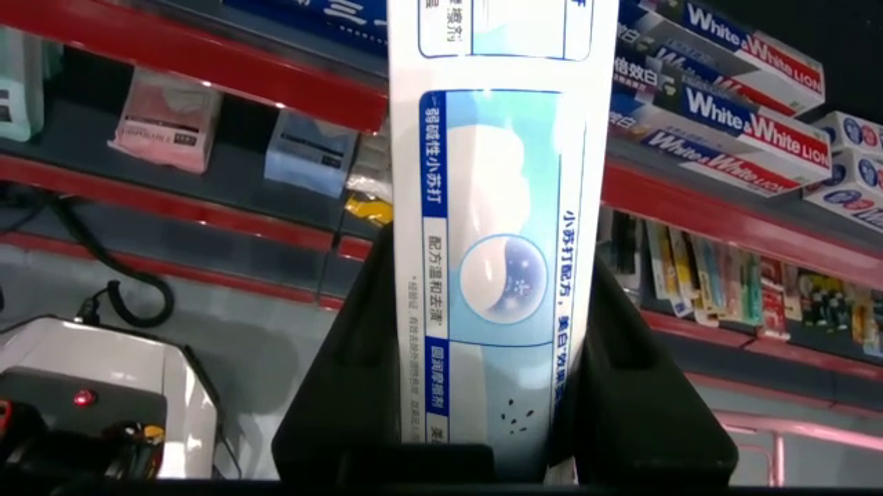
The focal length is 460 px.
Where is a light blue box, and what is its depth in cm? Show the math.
Location: (311, 149)
Edge pixels: (270, 142), (350, 164)
Span in the image = √((350 − 270)² + (164 − 142)²) = 83 px
Actual span ≈ 11.6 cm
Distance from the camera = focal length × actual span ÷ span in the image = 460 × 11.6 ÷ 83 = 64.3 cm
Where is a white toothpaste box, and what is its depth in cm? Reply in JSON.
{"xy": [501, 62], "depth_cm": 6.8}
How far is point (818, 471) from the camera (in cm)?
139.7
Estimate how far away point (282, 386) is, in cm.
110.2
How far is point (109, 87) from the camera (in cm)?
64.8
